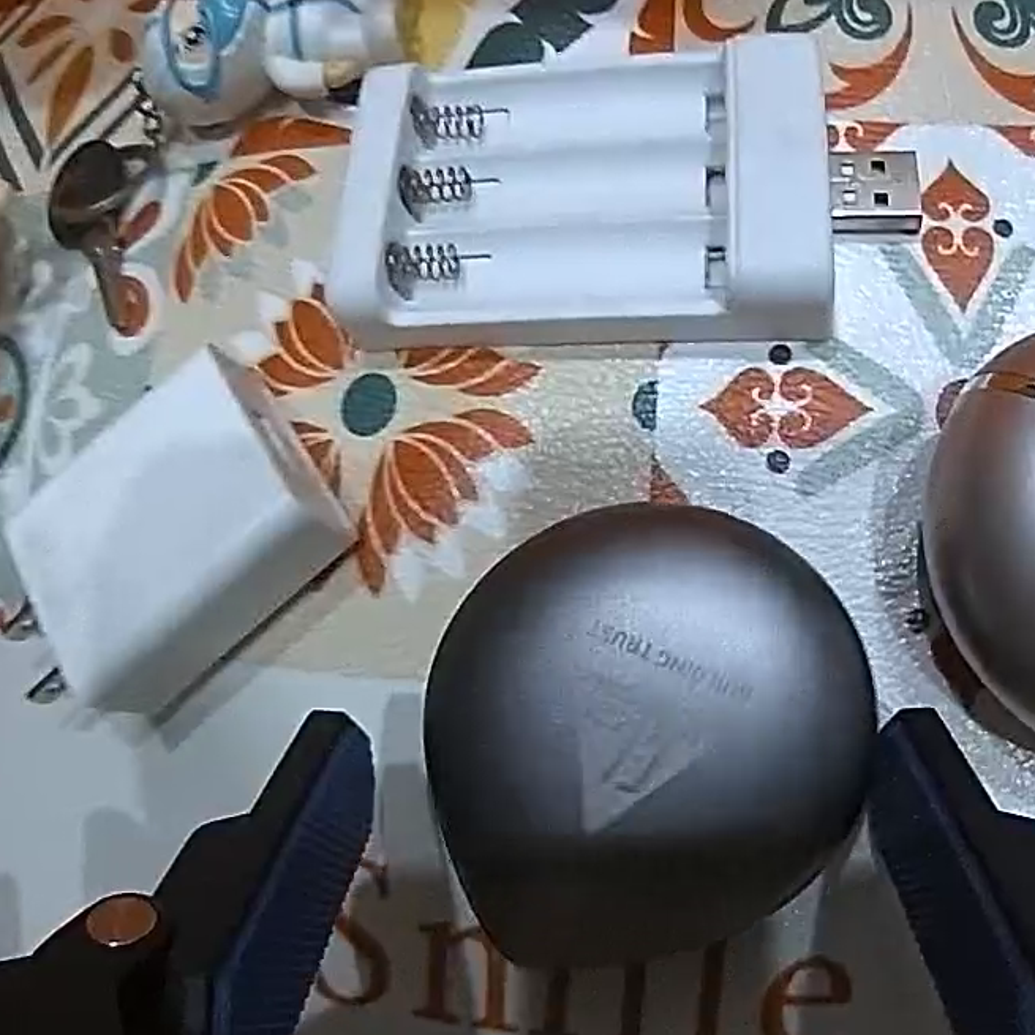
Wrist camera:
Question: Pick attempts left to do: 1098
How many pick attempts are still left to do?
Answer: 1098 pick attempts

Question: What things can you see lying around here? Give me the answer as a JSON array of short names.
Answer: ["white battery charger with a USB plug", "white box-shaped object", "dark grey rounded object", "second rounded metallic object", "small figurine", "keyring charm", "patterned cover", "gripper jaws"]

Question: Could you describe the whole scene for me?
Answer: A gripper with dark blue ridged pads is positioned around a dark grey, rounded object on a surface with a colourful floral and geometric pattern. Behind it are a white battery charger and a white box-shaped object, with a small figurine near the top left. Another rounded, shiny object is partly visible at the right edge.

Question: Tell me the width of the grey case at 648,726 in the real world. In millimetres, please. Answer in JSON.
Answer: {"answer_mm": 52}

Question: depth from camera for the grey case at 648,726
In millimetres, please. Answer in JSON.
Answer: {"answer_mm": 103}

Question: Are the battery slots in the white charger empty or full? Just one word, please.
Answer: Empty

